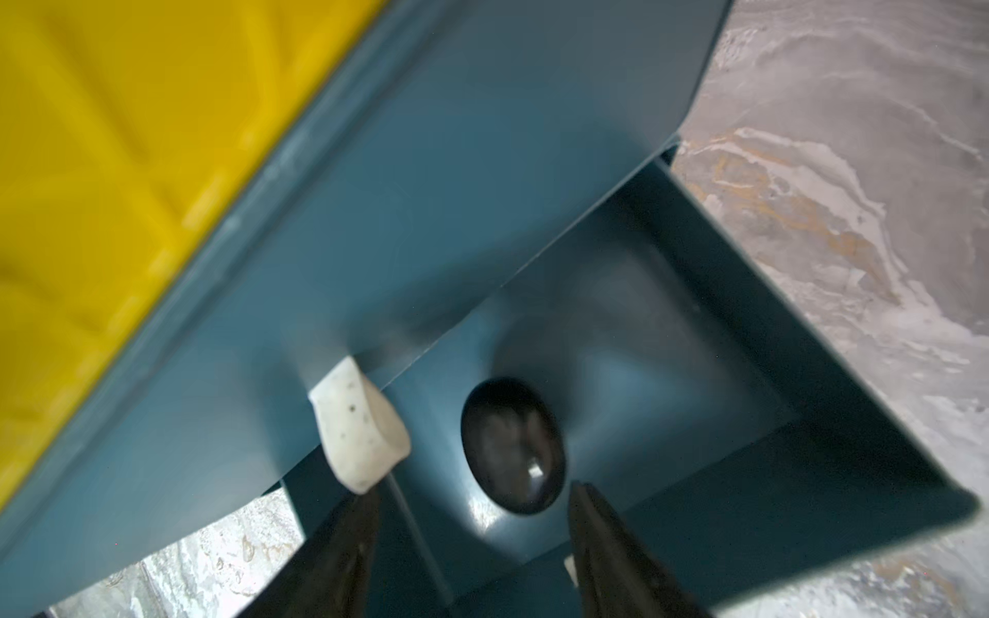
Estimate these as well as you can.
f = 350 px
fingertip-to-white handle distance: 5 cm
